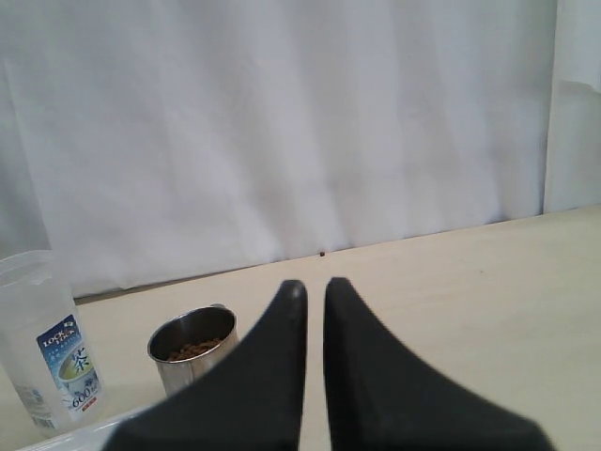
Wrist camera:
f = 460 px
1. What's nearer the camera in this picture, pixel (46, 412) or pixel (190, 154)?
pixel (46, 412)
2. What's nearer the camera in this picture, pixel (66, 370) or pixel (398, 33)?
pixel (66, 370)
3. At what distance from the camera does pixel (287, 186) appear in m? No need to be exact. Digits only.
0.68
